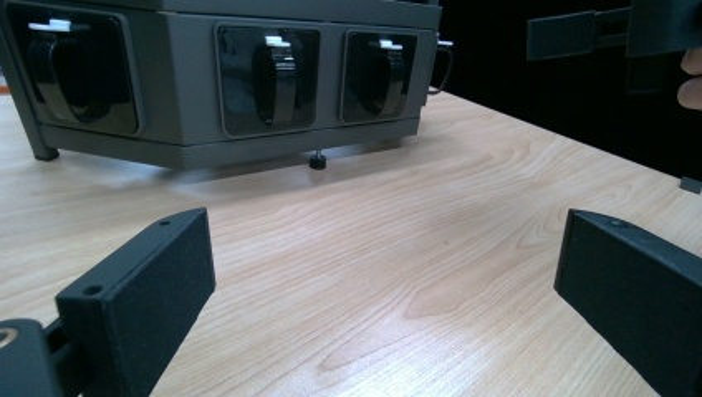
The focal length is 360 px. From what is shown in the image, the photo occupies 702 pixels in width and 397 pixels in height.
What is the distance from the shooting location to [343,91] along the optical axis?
1.077 feet

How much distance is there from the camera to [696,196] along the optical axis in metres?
0.422

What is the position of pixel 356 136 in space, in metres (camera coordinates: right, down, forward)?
(0.006, -0.064, 0.368)

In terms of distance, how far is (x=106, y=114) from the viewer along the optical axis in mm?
268

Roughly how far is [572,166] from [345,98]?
1.049ft

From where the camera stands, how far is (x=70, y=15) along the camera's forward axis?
0.242 metres

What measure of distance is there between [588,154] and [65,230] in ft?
1.952

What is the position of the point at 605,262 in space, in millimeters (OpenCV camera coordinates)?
(59, 15, 82)

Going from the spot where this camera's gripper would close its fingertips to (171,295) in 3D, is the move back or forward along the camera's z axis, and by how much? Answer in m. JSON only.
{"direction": "back", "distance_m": 0.038}

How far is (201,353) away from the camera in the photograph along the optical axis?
0.552ft

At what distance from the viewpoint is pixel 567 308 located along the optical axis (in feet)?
0.737

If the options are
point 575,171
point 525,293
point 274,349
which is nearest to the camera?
point 274,349

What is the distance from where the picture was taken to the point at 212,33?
25.0 cm

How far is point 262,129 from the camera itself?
0.991 feet

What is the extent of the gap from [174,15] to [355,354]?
23.5 cm

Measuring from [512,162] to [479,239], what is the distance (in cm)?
20.0

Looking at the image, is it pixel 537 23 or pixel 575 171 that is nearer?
pixel 537 23

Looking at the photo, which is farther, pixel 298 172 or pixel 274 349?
pixel 298 172

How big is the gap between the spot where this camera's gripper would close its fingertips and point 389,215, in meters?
0.186

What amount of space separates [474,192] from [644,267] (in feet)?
0.958

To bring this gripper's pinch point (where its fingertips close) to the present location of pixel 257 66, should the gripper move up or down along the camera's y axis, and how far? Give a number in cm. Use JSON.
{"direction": "up", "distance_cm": 10.8}

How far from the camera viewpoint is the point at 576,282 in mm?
91

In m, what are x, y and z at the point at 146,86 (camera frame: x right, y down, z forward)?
(-0.146, -0.081, 0.256)

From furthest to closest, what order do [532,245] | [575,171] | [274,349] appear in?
[575,171]
[532,245]
[274,349]

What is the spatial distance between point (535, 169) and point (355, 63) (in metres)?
0.260

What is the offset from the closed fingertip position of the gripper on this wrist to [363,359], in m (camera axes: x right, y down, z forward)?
(-0.003, 0.072, 0.063)
